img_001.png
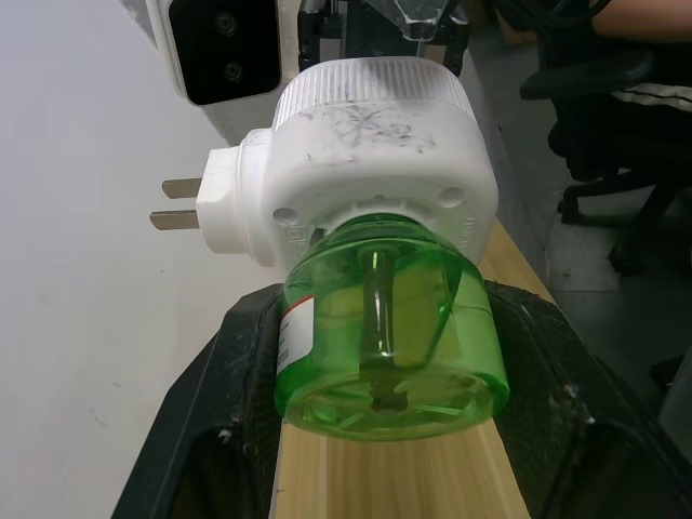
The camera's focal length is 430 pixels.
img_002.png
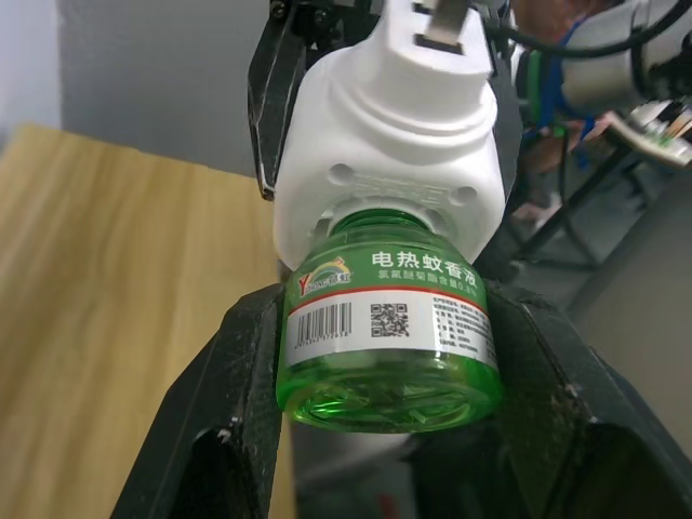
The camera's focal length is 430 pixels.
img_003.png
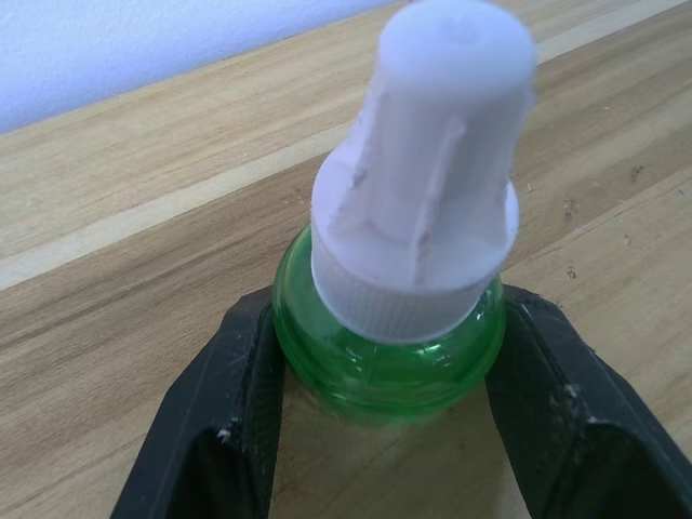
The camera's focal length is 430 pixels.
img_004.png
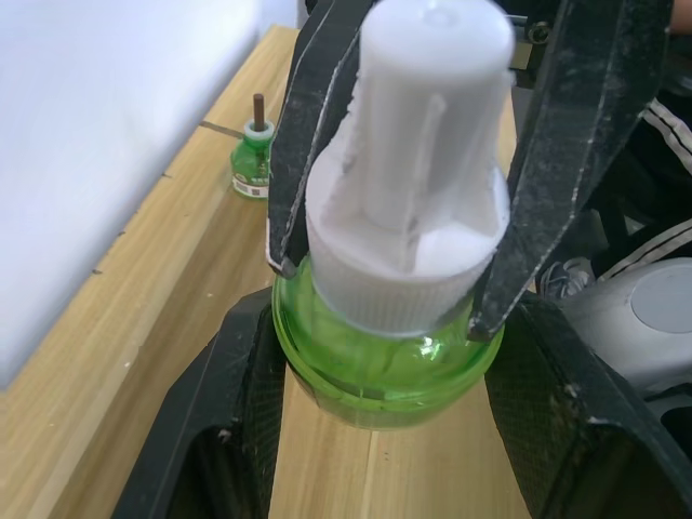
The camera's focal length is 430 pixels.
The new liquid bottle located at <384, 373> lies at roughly 0.065 m from the camera.
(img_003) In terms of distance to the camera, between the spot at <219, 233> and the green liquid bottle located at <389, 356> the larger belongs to the spot at <219, 233>.
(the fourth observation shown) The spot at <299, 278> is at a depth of 0.070 m.
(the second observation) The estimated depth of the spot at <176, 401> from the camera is 0.063 m.
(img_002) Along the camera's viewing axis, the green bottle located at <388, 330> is 0.066 m out.
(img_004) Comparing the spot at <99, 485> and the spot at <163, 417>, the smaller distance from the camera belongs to the spot at <163, 417>.
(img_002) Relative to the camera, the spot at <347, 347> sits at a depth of 0.066 m.
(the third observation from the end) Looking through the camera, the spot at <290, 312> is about 0.078 m away.
